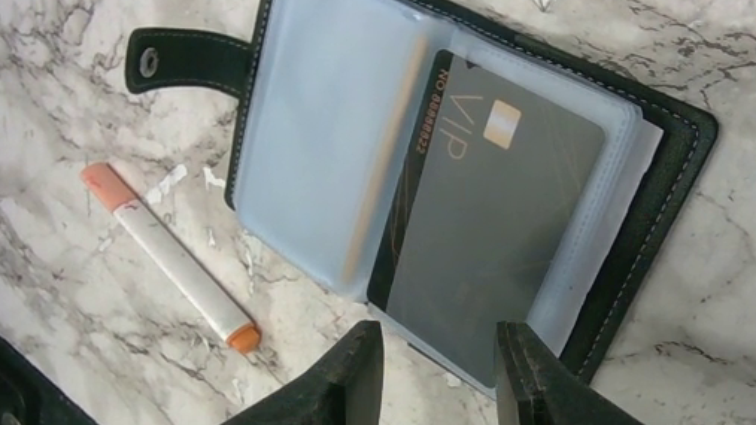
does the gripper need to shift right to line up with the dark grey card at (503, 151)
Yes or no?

yes

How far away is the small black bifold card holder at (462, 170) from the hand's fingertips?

52 mm

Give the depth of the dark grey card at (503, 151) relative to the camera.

171 mm

